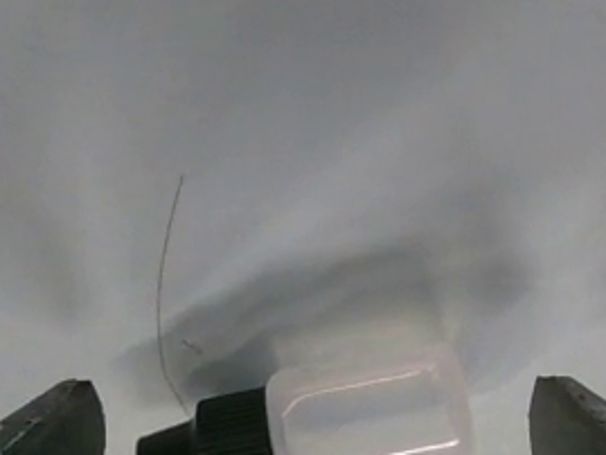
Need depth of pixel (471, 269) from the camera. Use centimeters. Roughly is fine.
16
